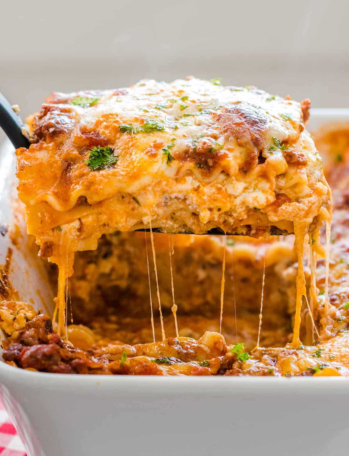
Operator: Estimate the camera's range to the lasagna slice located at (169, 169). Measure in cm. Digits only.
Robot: 26
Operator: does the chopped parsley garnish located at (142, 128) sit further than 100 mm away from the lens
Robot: yes
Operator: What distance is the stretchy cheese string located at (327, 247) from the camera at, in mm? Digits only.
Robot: 284
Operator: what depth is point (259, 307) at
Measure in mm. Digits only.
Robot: 328
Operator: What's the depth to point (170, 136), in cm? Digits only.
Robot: 26
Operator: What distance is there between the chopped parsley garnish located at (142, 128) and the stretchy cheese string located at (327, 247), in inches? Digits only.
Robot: 3
